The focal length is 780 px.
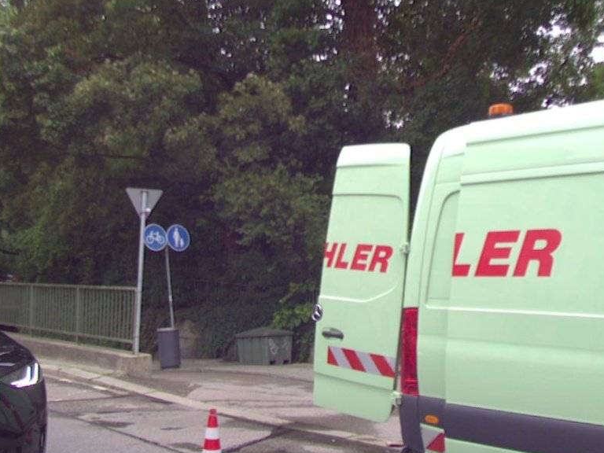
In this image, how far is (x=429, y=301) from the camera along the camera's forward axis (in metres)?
5.18

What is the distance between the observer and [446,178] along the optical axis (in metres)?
5.28

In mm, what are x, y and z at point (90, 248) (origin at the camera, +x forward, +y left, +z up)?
(25052, 6833, -710)

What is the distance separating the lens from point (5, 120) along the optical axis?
1760 cm

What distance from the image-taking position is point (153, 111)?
723 inches

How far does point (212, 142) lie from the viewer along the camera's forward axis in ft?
58.0

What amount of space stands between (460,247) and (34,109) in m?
14.5

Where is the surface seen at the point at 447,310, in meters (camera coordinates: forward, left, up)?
(5.08, -0.93, -0.53)

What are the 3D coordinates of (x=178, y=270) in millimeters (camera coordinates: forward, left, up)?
(22398, 3573, -1218)

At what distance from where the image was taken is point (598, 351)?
4.17 meters

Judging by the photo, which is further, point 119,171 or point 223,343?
point 119,171

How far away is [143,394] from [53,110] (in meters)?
8.48

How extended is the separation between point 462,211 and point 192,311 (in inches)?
684

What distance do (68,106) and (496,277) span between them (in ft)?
46.5

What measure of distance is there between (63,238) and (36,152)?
4724 mm

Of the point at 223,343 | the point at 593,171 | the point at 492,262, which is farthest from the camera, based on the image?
the point at 223,343

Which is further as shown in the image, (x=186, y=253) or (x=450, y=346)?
(x=186, y=253)

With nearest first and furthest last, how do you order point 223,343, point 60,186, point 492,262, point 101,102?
point 492,262 → point 101,102 → point 223,343 → point 60,186

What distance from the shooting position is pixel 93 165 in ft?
56.6

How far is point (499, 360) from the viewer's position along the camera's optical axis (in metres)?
4.58

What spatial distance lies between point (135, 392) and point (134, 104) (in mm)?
9437

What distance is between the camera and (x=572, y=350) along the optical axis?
428 cm

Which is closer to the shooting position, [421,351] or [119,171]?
[421,351]
